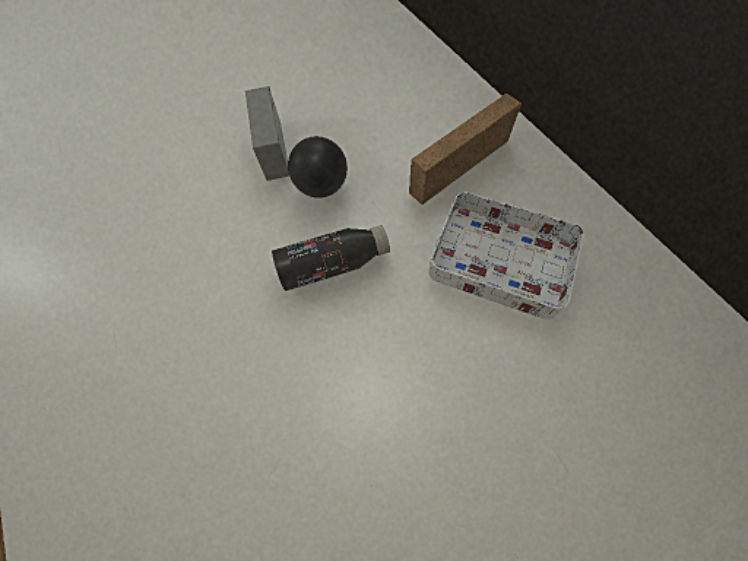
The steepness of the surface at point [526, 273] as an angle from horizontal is 0°.
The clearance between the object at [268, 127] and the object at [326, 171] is 1.1 centimetres.
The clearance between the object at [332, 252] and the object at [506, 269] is 4.3 centimetres.
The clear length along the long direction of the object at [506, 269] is 13.2 centimetres.
